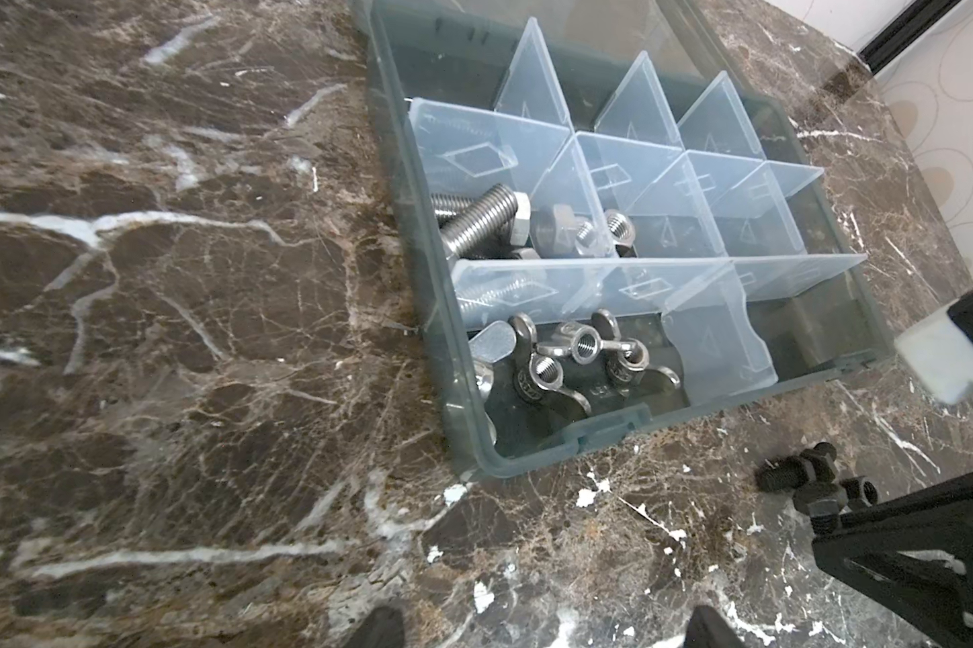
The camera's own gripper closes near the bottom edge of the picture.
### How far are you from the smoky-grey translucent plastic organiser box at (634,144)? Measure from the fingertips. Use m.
I'd put it at 0.208 meters.

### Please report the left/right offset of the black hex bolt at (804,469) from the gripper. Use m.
0.155 meters right, approximately.

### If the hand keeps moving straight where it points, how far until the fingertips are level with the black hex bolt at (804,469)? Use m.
0.151 meters or so.

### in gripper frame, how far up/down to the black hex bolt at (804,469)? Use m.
Move 0.078 meters down.

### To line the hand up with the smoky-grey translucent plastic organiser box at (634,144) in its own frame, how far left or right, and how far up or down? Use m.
Shift 0.046 meters right and 0.083 meters up.

